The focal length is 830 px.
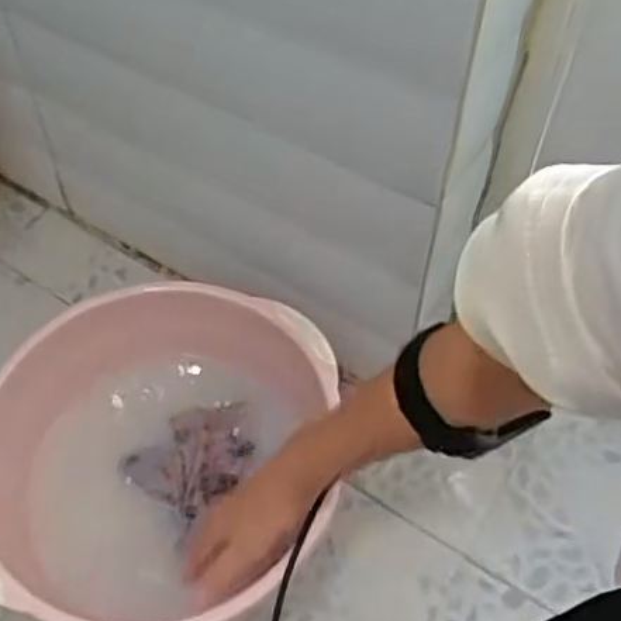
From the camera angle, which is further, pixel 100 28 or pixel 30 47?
pixel 30 47

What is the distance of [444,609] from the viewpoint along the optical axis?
735 millimetres

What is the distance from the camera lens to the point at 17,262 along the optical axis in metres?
0.937

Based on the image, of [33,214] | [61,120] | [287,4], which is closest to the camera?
[287,4]

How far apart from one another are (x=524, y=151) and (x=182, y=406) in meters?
0.392

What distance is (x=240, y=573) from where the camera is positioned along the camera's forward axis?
61.5 cm

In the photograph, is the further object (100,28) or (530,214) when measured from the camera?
(100,28)

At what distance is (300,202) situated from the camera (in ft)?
2.262

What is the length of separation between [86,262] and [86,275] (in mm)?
15

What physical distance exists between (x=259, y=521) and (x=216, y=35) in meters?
0.352

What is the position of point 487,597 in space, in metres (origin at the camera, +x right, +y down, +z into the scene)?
(0.146, 0.238, 0.734)

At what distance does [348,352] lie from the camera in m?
0.823

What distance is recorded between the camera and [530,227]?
30.4 centimetres

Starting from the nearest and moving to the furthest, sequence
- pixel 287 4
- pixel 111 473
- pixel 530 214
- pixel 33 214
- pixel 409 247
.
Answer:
pixel 530 214
pixel 287 4
pixel 409 247
pixel 111 473
pixel 33 214

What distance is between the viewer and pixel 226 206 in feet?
2.455

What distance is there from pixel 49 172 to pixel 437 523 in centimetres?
56.0

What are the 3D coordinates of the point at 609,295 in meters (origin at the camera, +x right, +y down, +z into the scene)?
(0.094, -0.006, 0.271)

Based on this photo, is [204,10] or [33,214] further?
[33,214]

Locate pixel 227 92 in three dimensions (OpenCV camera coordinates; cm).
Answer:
(-6.4, -16.8, 62.4)

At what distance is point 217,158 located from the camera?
703 millimetres

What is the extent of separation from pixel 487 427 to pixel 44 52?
532 mm

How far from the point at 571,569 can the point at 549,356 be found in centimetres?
51.0

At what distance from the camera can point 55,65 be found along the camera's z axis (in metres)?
0.758
